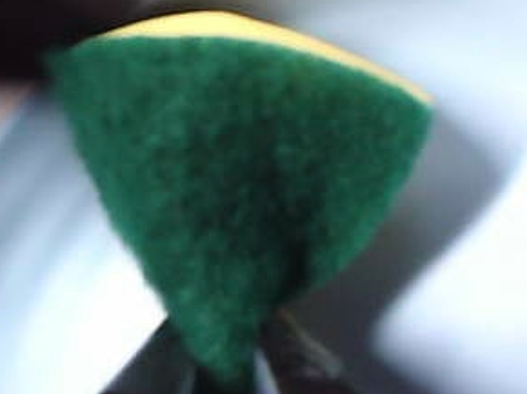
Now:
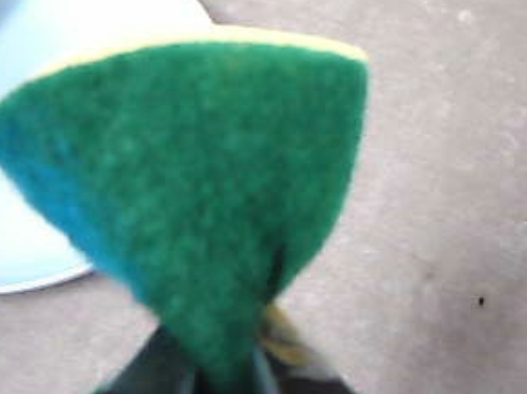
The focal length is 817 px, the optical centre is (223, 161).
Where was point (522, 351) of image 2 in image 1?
out of view
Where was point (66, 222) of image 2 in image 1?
moved
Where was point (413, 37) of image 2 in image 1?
out of view
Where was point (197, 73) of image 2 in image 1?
moved
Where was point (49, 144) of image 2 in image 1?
moved
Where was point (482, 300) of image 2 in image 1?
out of view
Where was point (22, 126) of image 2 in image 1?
moved
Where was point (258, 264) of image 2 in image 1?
moved
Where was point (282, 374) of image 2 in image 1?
on the gripper
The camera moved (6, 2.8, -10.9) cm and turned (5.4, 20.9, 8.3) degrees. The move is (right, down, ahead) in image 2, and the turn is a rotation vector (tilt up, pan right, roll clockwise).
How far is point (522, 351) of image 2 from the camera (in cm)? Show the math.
In image 1: out of view, so can't triangulate
Depth by eye ≈ 34.8 cm
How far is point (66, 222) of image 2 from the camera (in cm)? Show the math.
In image 1: it moved, so can't triangulate
Depth by eye ≈ 11.5 cm
